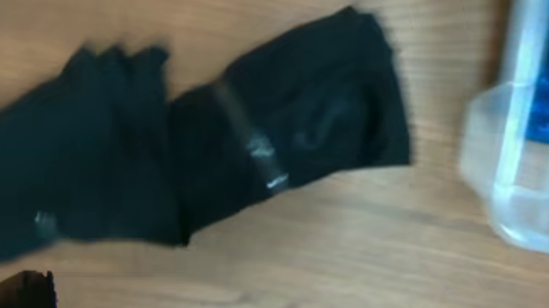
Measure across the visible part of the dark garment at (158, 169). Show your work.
True size ≈ 14.9 cm
Opposite edges: (141, 53), (170, 243)
Size in pixels = √((170 - 141)² + (243 - 53)²) = 192 px
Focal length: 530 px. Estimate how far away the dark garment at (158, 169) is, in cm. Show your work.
Depth = focal length · true size / size in pixels = 530 · 14.9 / 192 = 41.1 cm
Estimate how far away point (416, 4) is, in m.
0.428
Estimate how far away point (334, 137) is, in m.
0.390
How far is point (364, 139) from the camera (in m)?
0.392
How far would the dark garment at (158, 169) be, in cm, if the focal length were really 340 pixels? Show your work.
Depth = focal length · true size / size in pixels = 340 · 14.9 / 192 = 26.4 cm
